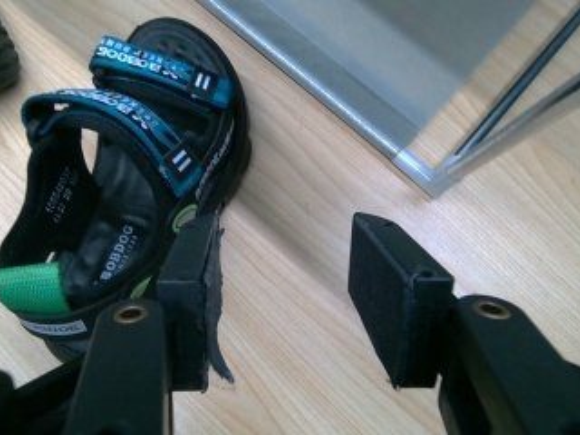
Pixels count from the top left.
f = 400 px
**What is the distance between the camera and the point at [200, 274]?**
about 75 millimetres

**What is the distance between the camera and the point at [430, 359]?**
about 76 millimetres

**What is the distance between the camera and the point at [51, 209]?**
about 161 millimetres

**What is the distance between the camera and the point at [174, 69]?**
about 182 millimetres

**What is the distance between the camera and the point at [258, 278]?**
about 221 millimetres

